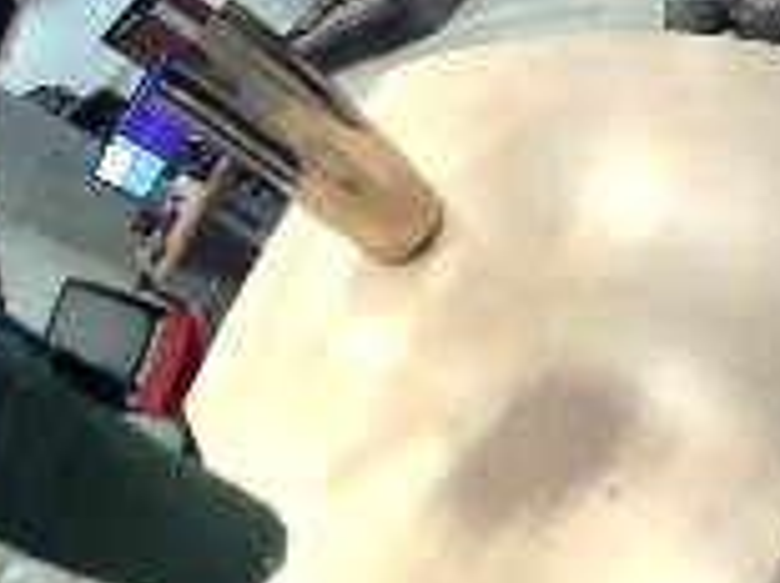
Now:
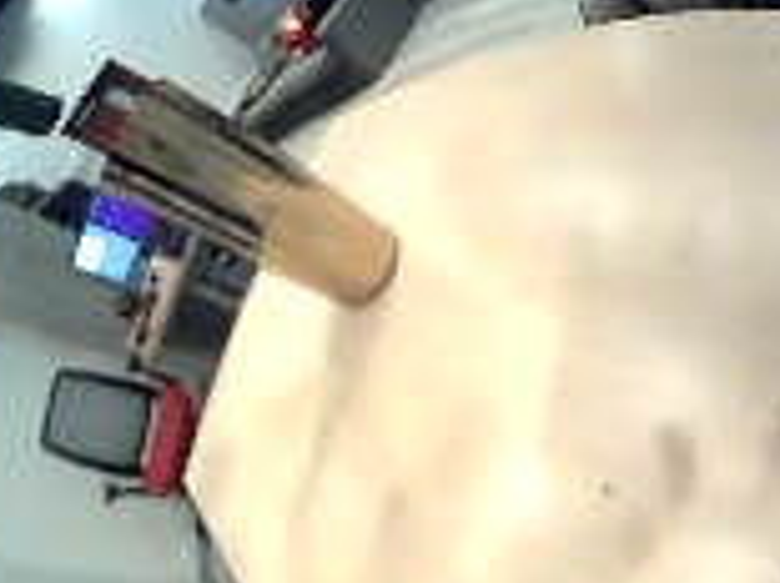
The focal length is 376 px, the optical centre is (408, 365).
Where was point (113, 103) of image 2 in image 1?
[159, 16]
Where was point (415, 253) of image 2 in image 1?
[459, 220]
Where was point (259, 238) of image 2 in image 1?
[299, 175]
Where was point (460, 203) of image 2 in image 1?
[511, 178]
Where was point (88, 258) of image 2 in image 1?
[111, 170]
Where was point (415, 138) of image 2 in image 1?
[473, 101]
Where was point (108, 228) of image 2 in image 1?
[135, 142]
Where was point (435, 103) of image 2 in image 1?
[499, 70]
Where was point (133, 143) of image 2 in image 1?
[180, 55]
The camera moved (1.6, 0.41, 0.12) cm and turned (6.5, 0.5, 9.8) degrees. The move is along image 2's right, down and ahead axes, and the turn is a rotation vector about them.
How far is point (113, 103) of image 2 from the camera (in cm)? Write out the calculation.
Same point in image 1: (159, 16)
Lens distortion: too large to triangulate
Depth by eye: about 229.2 cm
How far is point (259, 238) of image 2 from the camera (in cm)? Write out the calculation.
Same point in image 1: (299, 175)
Lens distortion: too large to triangulate
Depth by eye: about 30.3 cm
